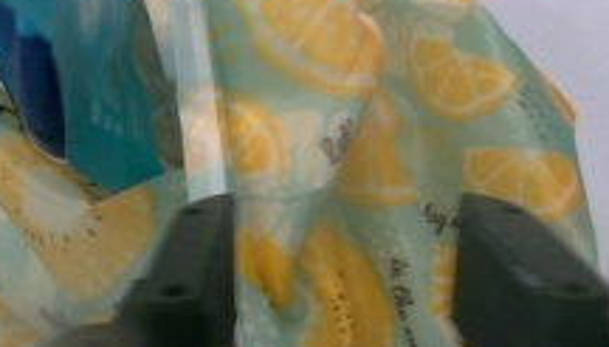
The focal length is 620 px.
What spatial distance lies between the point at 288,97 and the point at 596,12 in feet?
0.772

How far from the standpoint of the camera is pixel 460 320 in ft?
0.315

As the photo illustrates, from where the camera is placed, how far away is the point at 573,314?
0.070 meters

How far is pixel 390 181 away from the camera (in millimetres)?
146

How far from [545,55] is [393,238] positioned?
0.194m

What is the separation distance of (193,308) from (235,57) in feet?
0.206

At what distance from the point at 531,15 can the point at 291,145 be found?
22.7 centimetres

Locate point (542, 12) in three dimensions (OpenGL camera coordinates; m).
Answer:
(0.115, 0.078, -0.303)

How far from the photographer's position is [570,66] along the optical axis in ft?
0.952

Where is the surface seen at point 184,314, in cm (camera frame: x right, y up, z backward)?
(-1.4, -1.7, -7.2)

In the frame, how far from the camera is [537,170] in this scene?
0.134m

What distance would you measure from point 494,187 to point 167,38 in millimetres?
78

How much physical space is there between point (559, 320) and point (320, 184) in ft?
0.193

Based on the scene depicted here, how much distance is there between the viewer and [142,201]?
0.465 feet

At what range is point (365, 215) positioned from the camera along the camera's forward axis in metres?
0.145

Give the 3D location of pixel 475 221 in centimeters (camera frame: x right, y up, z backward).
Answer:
(2.5, -0.7, -9.2)

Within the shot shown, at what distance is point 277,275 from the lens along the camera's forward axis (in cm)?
11.9

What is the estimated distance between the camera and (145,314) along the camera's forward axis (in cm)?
7.2
